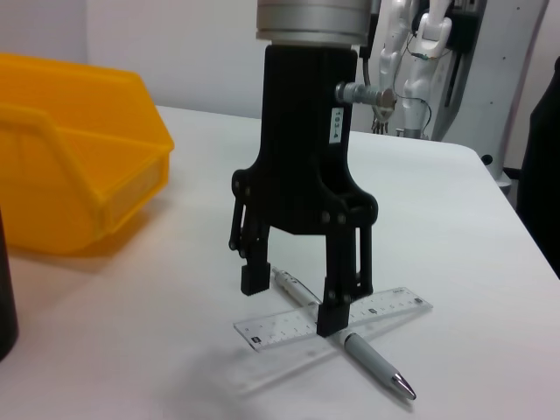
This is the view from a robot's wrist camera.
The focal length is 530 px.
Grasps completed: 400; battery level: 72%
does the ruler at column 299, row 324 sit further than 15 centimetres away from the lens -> yes
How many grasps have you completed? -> 400 grasps
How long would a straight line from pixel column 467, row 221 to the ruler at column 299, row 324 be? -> 28.5 centimetres
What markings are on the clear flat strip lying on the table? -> It has small dark printed markings along it.
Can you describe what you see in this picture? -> A black robotic gripper hangs over a clear ruler and a pen on a white table, with a yellow-orange bin to the left and a robot arm in the background.
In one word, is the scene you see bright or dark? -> Bright
